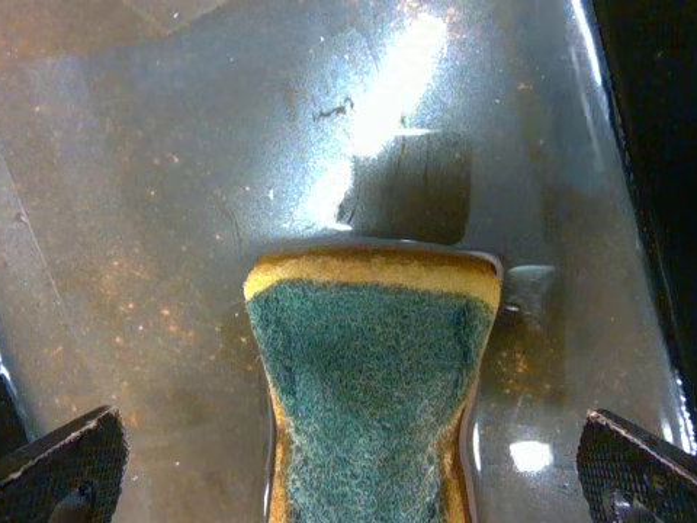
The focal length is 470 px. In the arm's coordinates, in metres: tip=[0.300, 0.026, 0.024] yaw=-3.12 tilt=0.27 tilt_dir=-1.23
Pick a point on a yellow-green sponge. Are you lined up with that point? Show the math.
Yellow-green sponge: pixel (376, 363)
Going straight down, the gripper lands at: (352, 411)
Error right in the image ~ 0.005 m
Error up in the image ~ 0.011 m
Image right, in the arm's axes = (cos(yaw), sin(yaw)) = (cos(-3.12), sin(-3.12)) = (-1.000, -0.022)
Image up, in the arm's axes = (-sin(yaw), cos(yaw)) = (0.022, -1.000)
Move = error right * image right + error up * image up = 0.005 * (-1.000, -0.022) + 0.011 * (0.022, -1.000) = (-0.005, -0.011) m
New position = tip + move = (0.300, 0.026) + (-0.005, -0.011) = (0.295, 0.015) m
Distance to move = sqrt((-0.005)**2 + (-0.011)**2) = 0.012 m
Lined up (within 0.02 m)? 0.012 < 0.02, so yes
